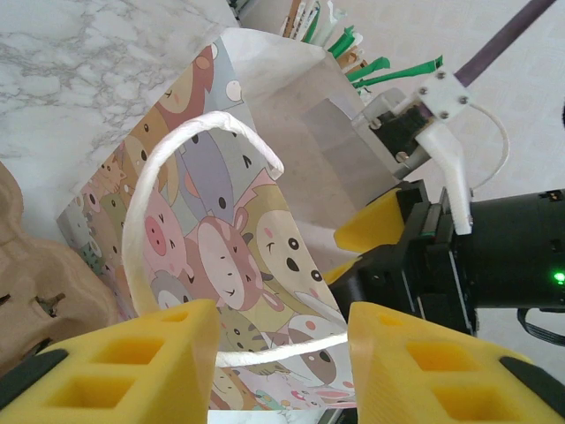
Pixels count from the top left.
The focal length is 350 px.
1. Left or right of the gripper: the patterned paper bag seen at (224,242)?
Should be left.
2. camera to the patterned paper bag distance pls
About 7.1 inches from the camera.
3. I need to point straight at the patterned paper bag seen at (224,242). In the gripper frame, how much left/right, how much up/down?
Move 1.3 inches left and 1.2 inches down.
